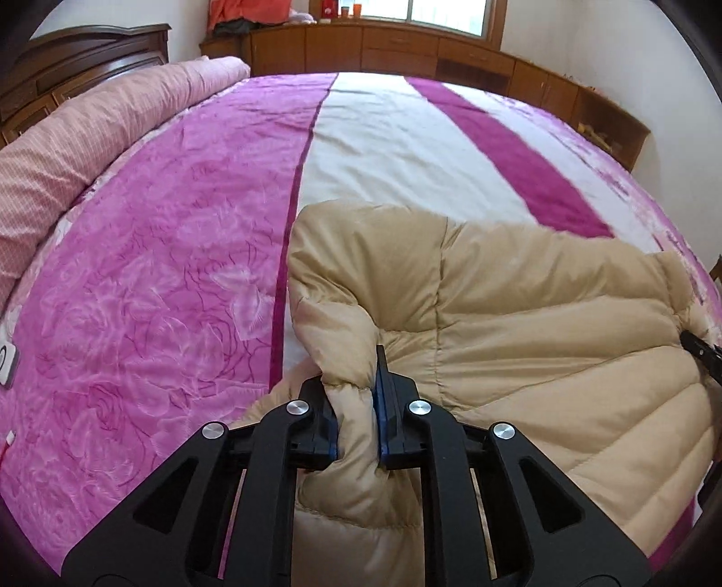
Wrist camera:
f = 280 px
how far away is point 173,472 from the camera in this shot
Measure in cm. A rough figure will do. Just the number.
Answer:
4
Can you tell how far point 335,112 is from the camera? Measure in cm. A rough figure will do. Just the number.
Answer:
48
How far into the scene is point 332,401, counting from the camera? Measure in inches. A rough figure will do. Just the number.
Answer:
3
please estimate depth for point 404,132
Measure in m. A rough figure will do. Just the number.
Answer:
0.41
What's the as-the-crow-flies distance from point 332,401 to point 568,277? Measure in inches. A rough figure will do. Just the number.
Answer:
7
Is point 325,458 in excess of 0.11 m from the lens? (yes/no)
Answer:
no
